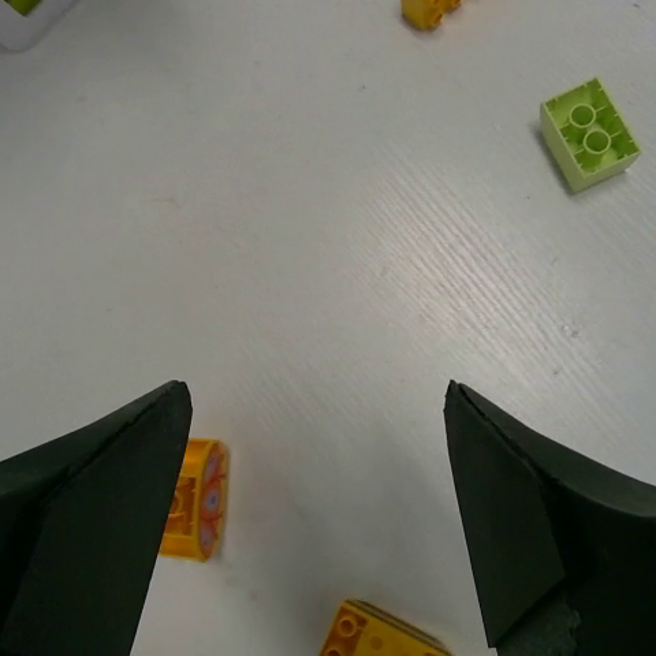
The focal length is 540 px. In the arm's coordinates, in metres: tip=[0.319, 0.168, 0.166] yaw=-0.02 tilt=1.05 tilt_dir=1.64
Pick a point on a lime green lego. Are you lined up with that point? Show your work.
Lime green lego: at (589, 140)
Where the gripper would land if lowered vertically: (367, 407)
Gap right in the image ≈ 0.119 m
Gap up in the image ≈ 0.139 m
Image right, in the arm's axes = (cos(yaw), sin(yaw)) = (cos(-0.02), sin(-0.02)) = (1.000, -0.020)
Image up, in the arm's axes = (-sin(yaw), cos(yaw)) = (0.020, 1.000)
Move = gap right · image right + gap up · image up = 0.119 · (1.000, -0.020) + 0.139 · (0.020, 1.000) = (0.122, 0.137) m
Target = tip + move = (0.319, 0.168) + (0.122, 0.137) = (0.441, 0.305) m
Distance to move = √(0.122² + 0.137²) = 0.183 m
Lined up (within 0.02 m)? 0.183 ≥ 0.02, so no
